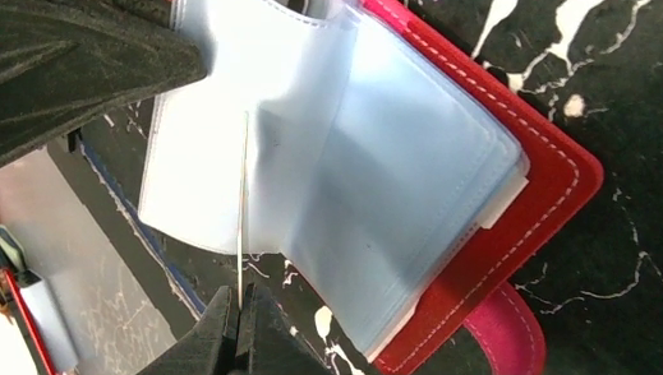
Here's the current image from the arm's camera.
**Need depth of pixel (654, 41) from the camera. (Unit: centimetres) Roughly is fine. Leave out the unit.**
11

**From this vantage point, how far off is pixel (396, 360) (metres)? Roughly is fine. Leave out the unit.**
0.18

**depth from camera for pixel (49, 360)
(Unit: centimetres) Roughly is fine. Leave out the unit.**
60

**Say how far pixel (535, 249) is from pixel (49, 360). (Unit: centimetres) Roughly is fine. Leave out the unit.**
62

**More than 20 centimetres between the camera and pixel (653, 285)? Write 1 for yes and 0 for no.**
0

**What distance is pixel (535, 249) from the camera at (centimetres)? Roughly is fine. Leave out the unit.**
13

